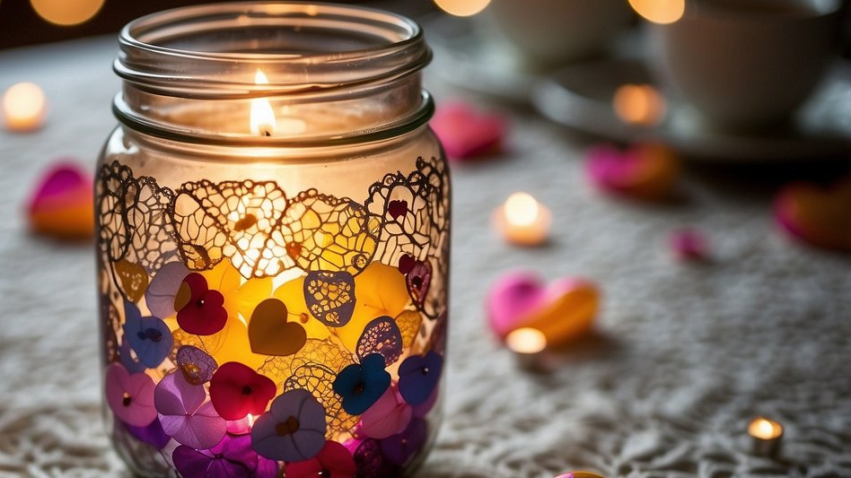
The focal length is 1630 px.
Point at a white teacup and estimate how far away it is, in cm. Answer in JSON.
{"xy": [748, 43], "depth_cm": 61.4}
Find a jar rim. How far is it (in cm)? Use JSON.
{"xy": [241, 63], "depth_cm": 39.3}
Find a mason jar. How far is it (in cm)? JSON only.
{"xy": [274, 259], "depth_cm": 39.6}
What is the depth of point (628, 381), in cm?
48.9
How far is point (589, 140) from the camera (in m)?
0.667
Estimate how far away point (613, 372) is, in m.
0.495
